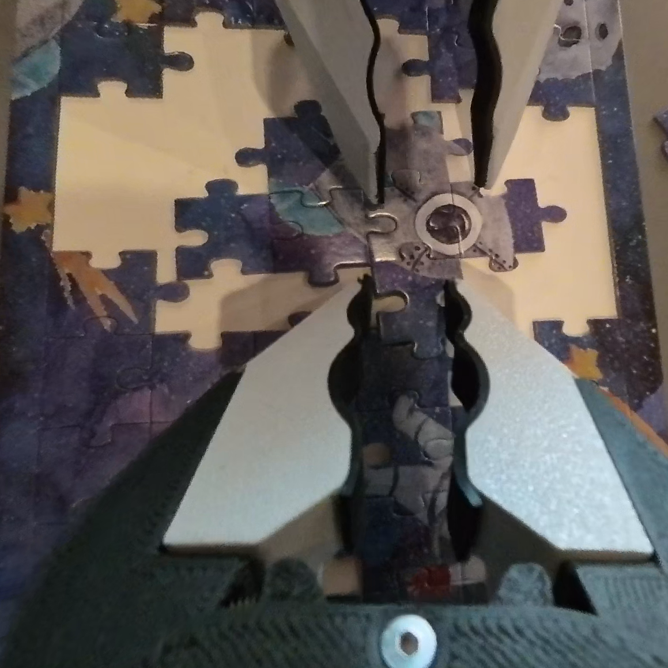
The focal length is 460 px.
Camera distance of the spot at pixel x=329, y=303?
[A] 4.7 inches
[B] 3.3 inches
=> A
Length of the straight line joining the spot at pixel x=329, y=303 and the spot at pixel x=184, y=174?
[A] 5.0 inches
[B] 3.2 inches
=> B
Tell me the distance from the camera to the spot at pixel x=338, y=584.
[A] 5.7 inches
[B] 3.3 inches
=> A
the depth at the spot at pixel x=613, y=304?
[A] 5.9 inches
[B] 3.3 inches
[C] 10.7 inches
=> A
